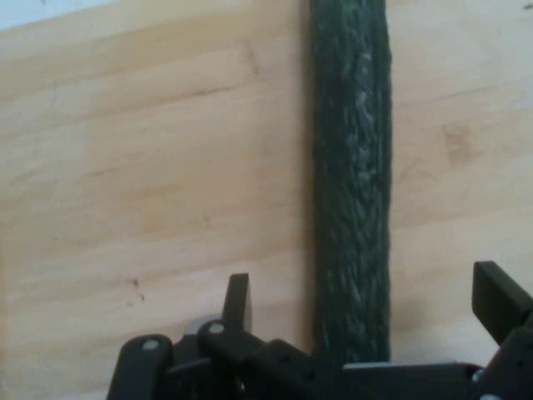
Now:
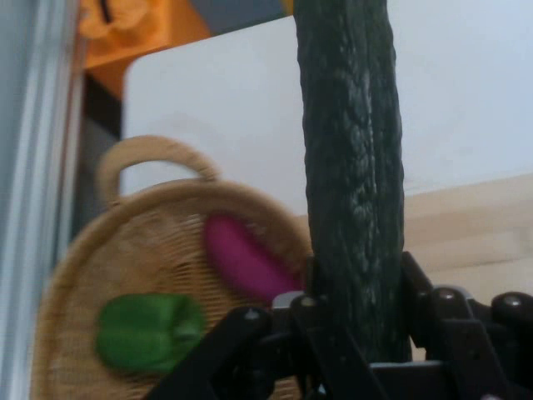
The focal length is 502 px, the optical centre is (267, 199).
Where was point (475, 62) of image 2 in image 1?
out of view
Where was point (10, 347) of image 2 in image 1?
out of view
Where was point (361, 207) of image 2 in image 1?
moved
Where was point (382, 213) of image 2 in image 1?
moved
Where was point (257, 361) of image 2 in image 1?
moved
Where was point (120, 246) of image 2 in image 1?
out of view
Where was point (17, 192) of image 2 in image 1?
out of view
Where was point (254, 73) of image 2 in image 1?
out of view
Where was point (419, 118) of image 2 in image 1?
out of view
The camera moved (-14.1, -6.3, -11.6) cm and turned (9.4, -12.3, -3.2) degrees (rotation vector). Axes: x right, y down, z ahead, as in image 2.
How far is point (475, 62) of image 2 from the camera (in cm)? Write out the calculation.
Match in image 1: out of view, so can't triangulate
Depth by eye ≈ 46.5 cm
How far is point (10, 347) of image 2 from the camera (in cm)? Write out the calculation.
Match in image 1: out of view, so can't triangulate
Depth by eye ≈ 49.0 cm
